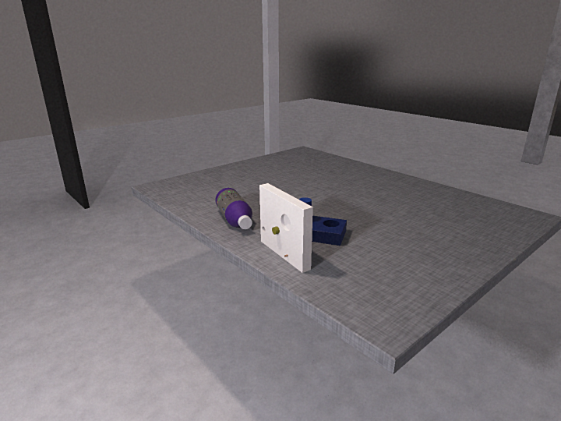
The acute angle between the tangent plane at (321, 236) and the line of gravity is 0 deg.
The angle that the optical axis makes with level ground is 24 deg.
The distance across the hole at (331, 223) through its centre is 3.9cm.
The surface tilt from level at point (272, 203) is 90 deg.
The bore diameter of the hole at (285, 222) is 3.5cm.
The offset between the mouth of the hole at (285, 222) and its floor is 0.7cm.
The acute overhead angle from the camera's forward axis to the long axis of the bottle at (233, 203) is 22 deg.
